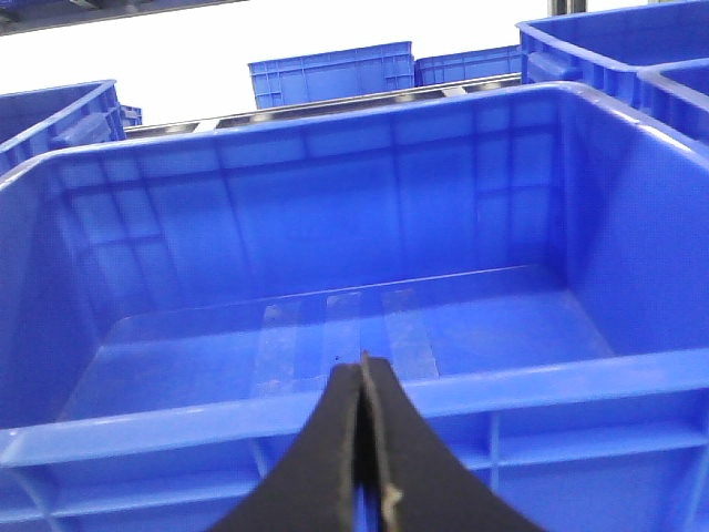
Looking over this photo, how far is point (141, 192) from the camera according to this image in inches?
17.25

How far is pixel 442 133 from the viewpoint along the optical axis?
1.391 feet

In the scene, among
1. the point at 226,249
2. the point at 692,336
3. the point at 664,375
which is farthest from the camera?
the point at 226,249

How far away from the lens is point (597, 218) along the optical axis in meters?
0.38

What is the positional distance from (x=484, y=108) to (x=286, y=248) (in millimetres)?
198

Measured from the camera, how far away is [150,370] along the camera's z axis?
427 millimetres

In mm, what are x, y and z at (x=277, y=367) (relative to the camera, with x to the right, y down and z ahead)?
(-62, 85, 412)

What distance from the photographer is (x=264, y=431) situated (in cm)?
15.3

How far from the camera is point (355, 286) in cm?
48.8

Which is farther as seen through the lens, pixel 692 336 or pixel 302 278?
pixel 302 278

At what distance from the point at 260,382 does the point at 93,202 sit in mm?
201

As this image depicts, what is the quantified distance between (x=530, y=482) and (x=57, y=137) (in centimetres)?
54.0

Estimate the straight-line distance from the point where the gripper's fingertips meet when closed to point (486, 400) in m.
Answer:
0.05

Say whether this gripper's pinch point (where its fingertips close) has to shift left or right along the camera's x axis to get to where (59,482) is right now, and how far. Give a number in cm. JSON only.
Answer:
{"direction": "left", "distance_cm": 9.5}

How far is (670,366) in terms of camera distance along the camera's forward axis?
151mm

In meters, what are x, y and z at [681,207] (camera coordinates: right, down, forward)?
(0.167, -0.024, 0.283)

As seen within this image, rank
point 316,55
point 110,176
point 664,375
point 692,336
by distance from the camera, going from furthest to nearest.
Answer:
point 316,55, point 110,176, point 692,336, point 664,375

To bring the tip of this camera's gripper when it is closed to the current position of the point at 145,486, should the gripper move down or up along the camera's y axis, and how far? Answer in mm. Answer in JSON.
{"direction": "down", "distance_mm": 41}

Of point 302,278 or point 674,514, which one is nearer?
point 674,514

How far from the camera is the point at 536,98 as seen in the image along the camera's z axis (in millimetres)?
416

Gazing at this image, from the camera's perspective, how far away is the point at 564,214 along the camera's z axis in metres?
0.44

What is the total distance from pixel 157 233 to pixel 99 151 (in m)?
0.08

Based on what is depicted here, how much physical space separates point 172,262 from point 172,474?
1.046 feet

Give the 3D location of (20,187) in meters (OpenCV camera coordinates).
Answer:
(-0.238, -0.047, 0.386)

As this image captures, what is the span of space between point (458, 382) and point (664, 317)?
0.707 ft

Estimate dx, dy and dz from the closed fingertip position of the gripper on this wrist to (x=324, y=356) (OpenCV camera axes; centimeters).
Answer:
(-2.7, 4.6, 29.9)

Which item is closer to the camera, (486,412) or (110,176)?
(486,412)
